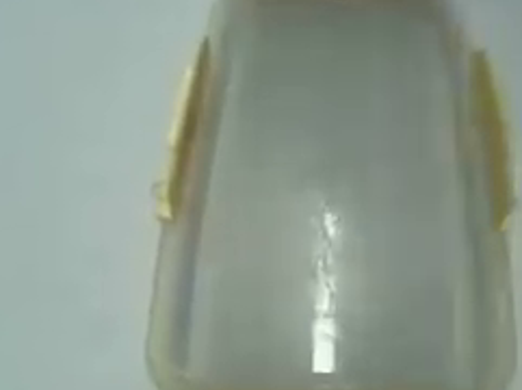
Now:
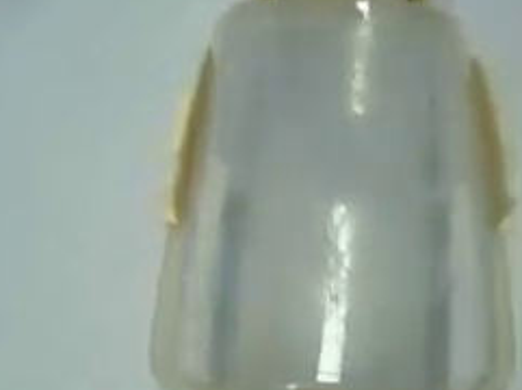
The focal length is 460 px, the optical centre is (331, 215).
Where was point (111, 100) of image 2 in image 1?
out of view
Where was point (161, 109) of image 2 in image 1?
out of view
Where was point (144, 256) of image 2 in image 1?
out of view
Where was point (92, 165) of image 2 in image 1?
out of view
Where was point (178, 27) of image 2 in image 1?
out of view
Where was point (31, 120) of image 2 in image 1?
out of view
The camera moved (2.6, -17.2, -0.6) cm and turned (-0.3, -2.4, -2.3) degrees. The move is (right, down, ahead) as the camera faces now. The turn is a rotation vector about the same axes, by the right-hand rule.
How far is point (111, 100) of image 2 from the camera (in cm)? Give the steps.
Same point in image 1: out of view, so can't triangulate
Estimated depth ≈ 26.8 cm
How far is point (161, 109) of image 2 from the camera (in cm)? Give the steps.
Same point in image 1: out of view, so can't triangulate
Estimated depth ≈ 26.3 cm
